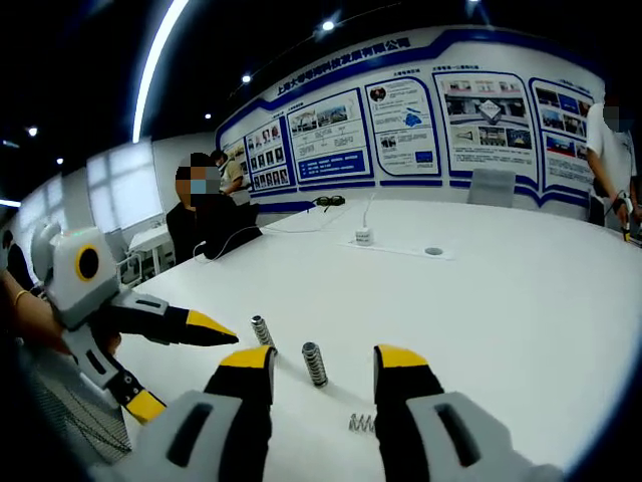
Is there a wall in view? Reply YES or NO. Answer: YES
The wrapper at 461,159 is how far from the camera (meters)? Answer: not in this picture
